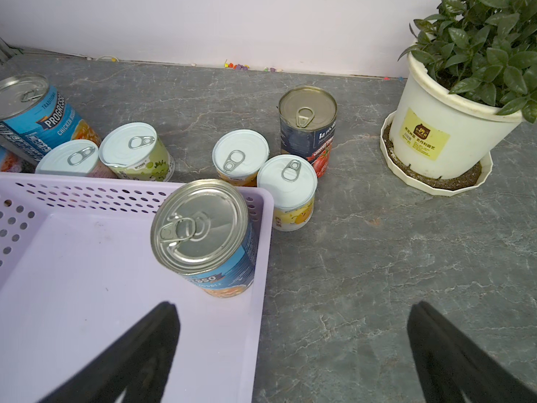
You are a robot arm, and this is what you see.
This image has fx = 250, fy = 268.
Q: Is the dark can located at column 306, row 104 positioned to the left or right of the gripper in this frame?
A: right
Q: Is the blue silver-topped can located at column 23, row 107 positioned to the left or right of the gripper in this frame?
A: left
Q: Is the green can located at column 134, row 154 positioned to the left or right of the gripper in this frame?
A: left
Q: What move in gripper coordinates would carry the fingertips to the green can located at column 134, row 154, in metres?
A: left by 0.212 metres / down by 0.032 metres / forward by 0.242 metres
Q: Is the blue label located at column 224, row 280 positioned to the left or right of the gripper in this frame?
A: left
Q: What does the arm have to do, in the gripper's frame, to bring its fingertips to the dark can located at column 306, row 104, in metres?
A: right by 0.018 metres / up by 0.027 metres / forward by 0.255 metres
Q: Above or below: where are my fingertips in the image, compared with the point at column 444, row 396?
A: above
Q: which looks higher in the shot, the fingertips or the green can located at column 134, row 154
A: the green can located at column 134, row 154
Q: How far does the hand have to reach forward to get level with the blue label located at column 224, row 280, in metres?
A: 0.103 metres
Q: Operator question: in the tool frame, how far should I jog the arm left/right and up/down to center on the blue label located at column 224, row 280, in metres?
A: left by 0.063 metres / down by 0.095 metres
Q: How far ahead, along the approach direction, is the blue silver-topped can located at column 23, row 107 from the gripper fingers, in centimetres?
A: 24.4 centimetres
